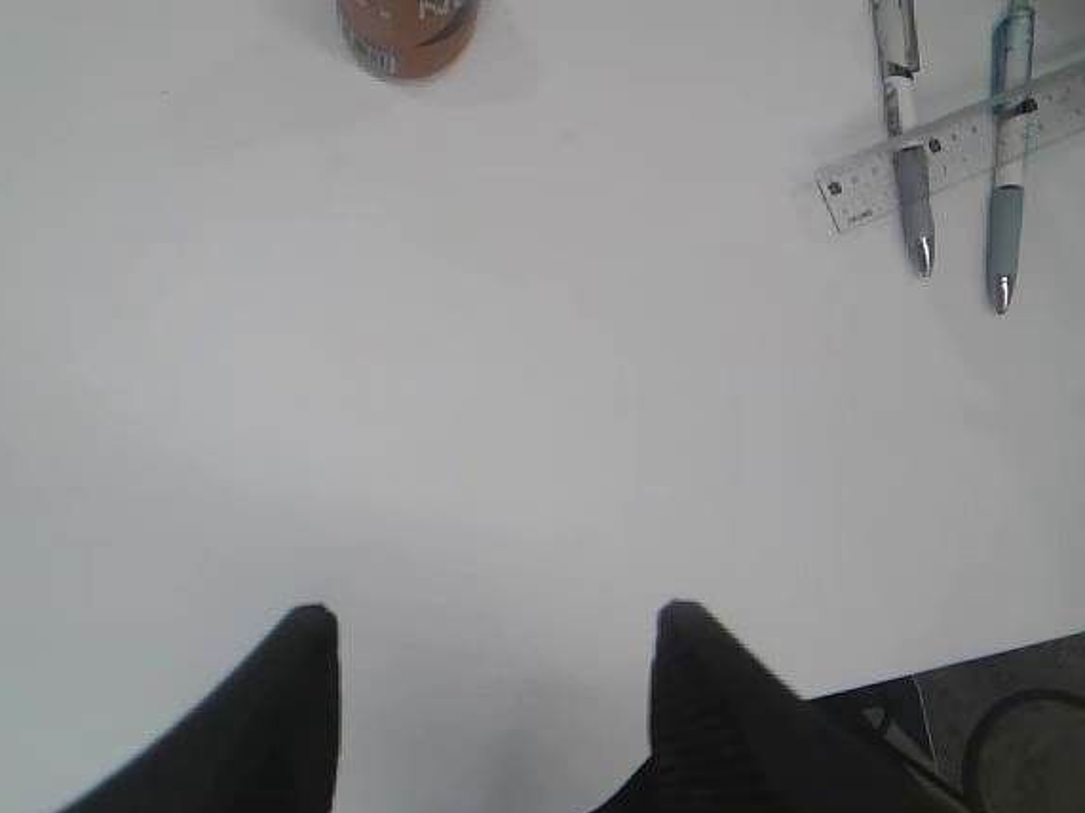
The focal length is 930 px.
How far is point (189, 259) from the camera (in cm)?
38.3
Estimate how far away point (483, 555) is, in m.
0.386
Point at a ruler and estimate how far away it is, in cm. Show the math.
Location: (960, 141)
Opposite edges: (948, 117), (973, 176)
Size in the image = √((973 - 948)² + (176 - 117)²) = 64 px
Physical size ≈ 2.9 cm
Distance from the camera = focal length × physical size / size in the image = 930 × 2.9 / 64 = 42.1 cm
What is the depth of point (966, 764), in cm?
114.9
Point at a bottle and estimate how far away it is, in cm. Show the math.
Location: (403, 38)
Opposite edges: (346, 39), (468, 39)
Size in the image = 468 - 346 = 122 px
Physical size ≈ 4.9 cm
Distance from the camera = focal length × physical size / size in the image = 930 × 4.9 / 122 = 37.4 cm
